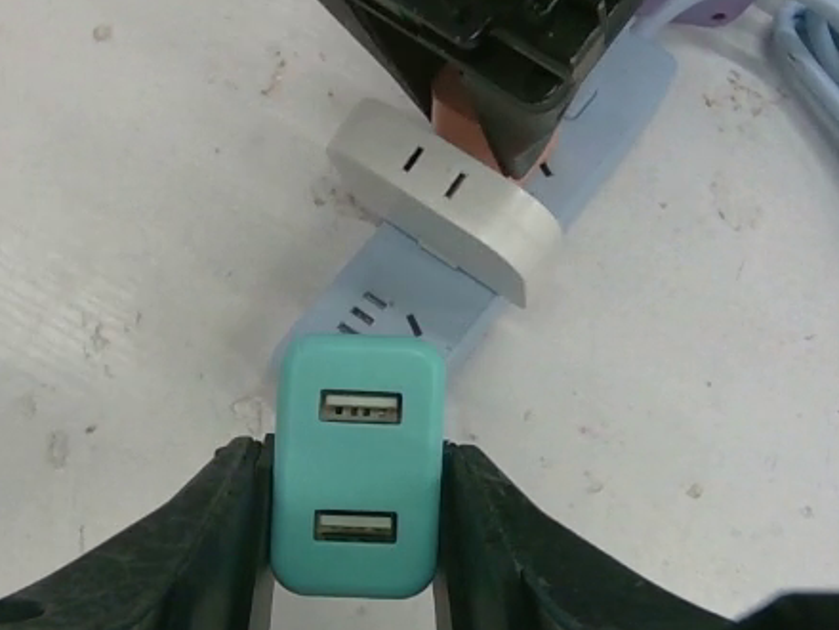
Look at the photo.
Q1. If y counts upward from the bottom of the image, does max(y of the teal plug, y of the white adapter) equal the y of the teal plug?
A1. no

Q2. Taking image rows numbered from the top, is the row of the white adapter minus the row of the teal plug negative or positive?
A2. negative

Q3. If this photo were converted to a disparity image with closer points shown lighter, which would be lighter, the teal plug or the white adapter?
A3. the teal plug

